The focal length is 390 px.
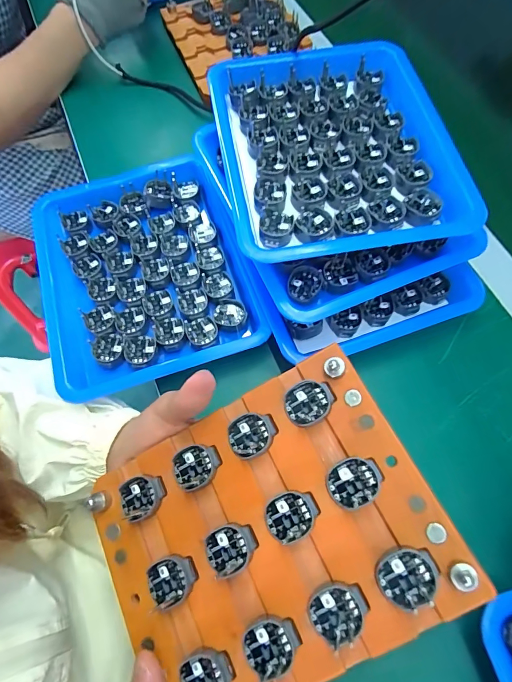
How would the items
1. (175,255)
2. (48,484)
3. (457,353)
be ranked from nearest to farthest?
(48,484)
(457,353)
(175,255)

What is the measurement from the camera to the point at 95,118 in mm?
465

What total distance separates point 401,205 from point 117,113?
1.200ft

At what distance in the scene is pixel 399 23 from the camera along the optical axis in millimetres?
1201

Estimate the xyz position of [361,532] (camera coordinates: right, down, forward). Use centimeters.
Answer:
(5.8, 10.5, 21.3)

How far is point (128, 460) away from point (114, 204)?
0.814ft

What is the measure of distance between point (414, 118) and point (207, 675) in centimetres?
42.0

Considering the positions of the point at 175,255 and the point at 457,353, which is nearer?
the point at 457,353

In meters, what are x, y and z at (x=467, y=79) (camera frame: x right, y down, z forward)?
(0.687, -0.851, 1.259)

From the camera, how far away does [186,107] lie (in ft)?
1.46

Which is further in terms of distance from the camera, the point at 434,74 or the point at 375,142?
the point at 434,74

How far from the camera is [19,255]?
786 millimetres

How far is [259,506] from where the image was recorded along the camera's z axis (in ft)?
0.74

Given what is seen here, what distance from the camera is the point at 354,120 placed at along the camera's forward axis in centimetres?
32.7

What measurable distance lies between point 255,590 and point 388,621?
7.0 centimetres

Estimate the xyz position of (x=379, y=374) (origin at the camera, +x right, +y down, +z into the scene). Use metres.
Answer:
(0.100, 0.027, 0.314)

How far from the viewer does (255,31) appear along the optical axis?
0.46 meters

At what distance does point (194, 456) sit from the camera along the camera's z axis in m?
0.24

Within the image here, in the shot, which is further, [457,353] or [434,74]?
[434,74]

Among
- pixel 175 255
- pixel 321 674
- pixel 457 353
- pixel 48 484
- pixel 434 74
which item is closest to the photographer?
pixel 321 674

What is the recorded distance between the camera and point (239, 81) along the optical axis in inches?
13.43

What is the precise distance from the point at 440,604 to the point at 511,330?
22.8 cm

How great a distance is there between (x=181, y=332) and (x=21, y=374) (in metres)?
0.15
